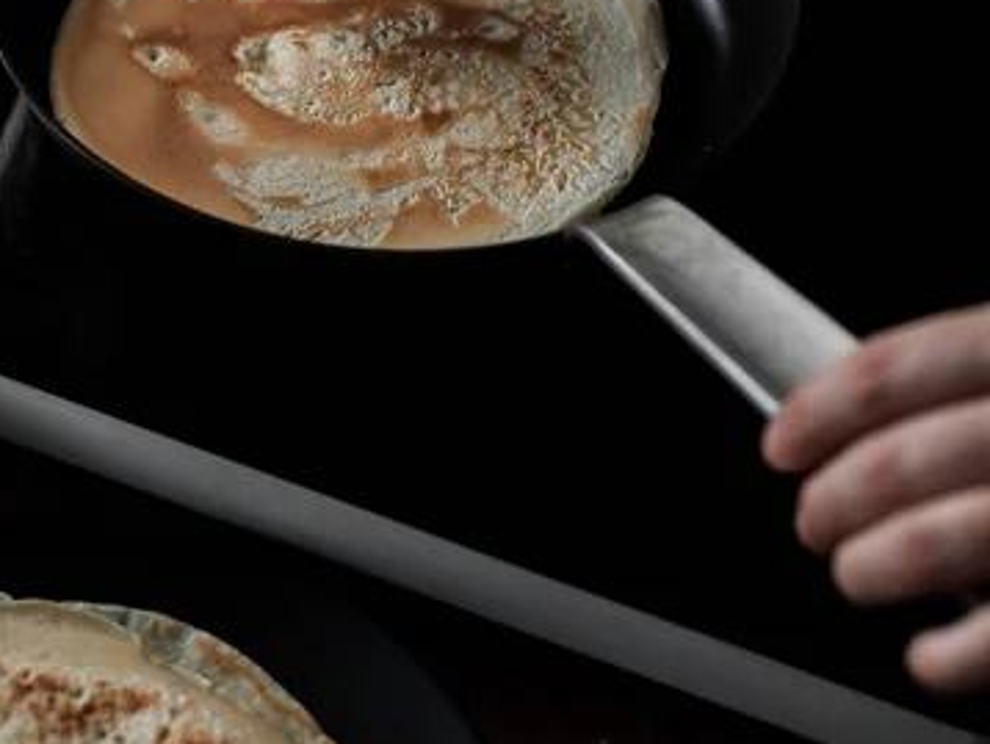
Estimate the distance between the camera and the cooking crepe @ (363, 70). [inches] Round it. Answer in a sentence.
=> The estimated depth of the cooking crepe @ (363, 70) from the camera is 35 inches.
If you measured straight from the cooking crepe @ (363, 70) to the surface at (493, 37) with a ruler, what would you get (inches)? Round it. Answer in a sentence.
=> Measured in 3D, the distance from the cooking crepe @ (363, 70) to the surface at (493, 37) is 2 inches.
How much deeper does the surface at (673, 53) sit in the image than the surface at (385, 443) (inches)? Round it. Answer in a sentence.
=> Relative to the camera, the surface at (673, 53) is deeper than the surface at (385, 443) by 5 inches.
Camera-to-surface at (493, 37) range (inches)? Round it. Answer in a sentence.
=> Measured from the camera, the surface at (493, 37) is 36 inches away.
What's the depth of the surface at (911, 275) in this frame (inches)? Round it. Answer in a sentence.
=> The camera is separated from the surface at (911, 275) by 34 inches.
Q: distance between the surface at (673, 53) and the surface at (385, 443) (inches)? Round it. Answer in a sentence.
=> The distance of the surface at (673, 53) from the surface at (385, 443) is about 8 inches.
